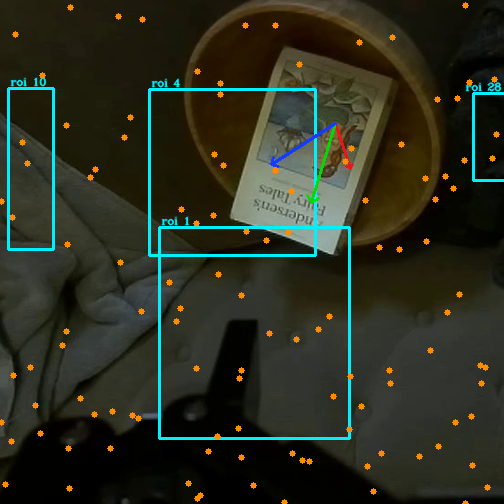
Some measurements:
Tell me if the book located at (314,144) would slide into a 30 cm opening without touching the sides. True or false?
True.

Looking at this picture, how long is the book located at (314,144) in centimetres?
~19.1 cm.

